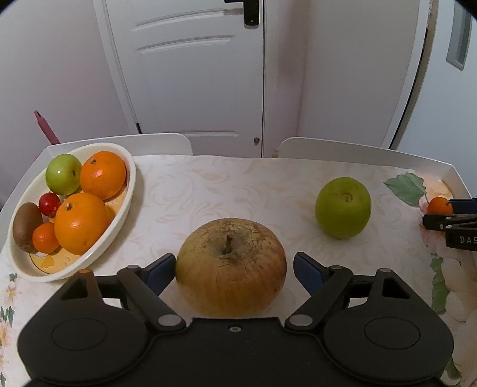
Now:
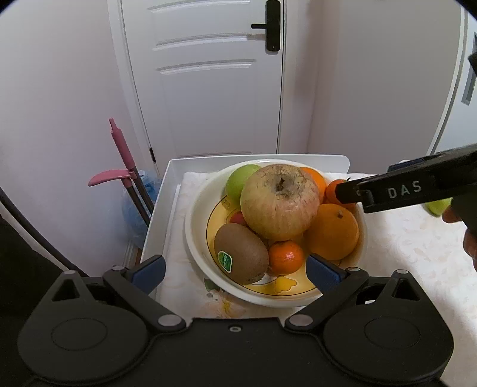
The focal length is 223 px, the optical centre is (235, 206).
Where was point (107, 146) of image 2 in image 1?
[86, 123]
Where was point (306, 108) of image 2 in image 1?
[293, 87]
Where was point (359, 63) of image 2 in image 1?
[330, 30]
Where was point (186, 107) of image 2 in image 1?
[167, 84]
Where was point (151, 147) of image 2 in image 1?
[137, 122]
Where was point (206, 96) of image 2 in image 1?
[185, 74]
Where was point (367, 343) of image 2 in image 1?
on the gripper
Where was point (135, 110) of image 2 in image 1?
[121, 88]
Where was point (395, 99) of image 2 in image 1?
[357, 66]
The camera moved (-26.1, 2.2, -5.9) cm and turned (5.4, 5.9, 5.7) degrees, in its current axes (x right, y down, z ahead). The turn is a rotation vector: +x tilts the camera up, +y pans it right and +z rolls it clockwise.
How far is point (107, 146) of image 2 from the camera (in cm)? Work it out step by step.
In image 1: (86, 123)
Lens distortion: too large to triangulate
Depth ≈ 85.3 cm
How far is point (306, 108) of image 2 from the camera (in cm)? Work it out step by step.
In image 1: (293, 87)
Lens distortion: too large to triangulate
Depth ≈ 108.8 cm
